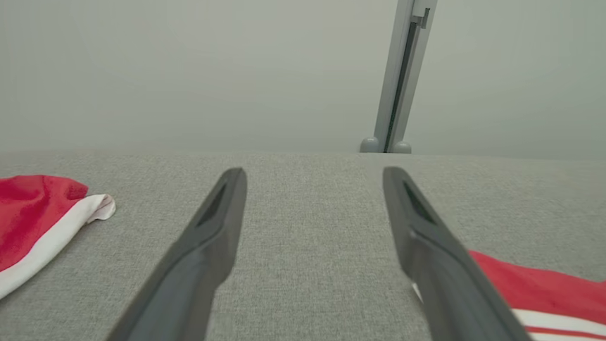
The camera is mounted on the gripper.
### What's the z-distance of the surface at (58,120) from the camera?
27.3 inches

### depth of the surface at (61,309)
8.2 inches

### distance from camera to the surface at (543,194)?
13.4 inches

